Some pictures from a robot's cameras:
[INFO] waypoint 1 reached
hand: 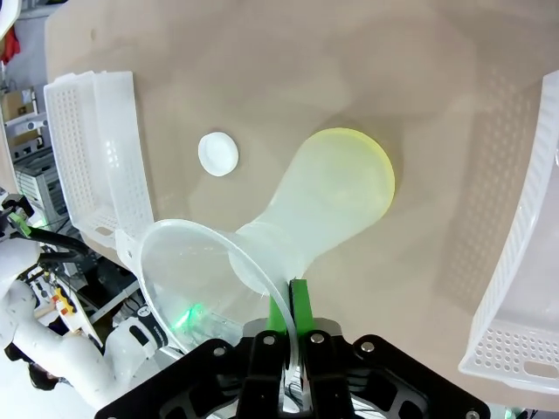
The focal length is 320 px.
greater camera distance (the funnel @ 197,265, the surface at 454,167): surface at 454,167
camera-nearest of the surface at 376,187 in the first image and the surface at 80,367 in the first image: surface at 376,187 in the first image
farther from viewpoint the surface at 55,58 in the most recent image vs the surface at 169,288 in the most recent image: surface at 55,58 in the most recent image
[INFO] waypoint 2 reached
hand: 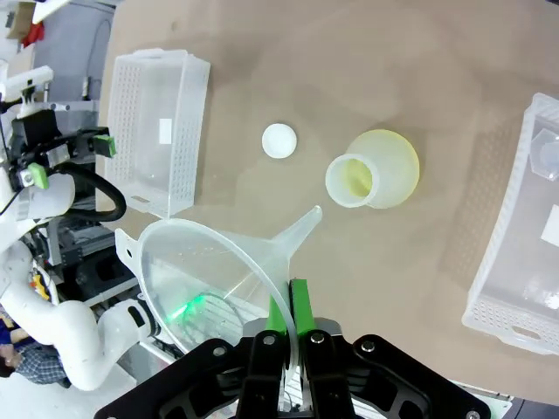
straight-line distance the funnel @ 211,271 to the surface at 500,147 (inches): 15.0
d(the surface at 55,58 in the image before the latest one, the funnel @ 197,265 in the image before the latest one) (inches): 25.6
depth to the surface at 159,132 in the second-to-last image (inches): 16.5
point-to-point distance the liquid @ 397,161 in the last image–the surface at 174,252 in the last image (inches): 10.4
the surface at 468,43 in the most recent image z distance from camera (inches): 12.6
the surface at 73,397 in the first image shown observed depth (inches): 70.6
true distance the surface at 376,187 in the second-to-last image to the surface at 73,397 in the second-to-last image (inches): 106.6
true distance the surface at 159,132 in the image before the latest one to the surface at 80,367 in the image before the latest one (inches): 21.2
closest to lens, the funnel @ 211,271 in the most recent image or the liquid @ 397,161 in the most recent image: funnel
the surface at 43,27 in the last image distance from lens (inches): 97.7
